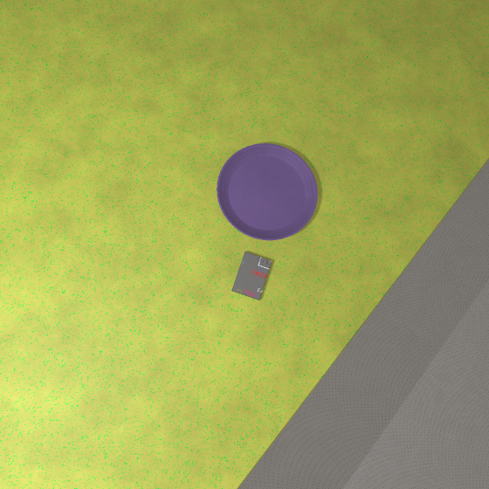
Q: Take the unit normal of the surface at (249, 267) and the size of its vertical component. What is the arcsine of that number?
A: 90°
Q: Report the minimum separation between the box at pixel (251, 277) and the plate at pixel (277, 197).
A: 1 inch
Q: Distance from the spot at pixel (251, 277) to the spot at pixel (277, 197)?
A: 5 inches
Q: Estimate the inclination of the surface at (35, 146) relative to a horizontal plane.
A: 0°
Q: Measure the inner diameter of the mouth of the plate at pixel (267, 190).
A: 6 inches
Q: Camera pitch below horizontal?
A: 76°
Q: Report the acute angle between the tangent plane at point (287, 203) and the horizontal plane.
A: 0°
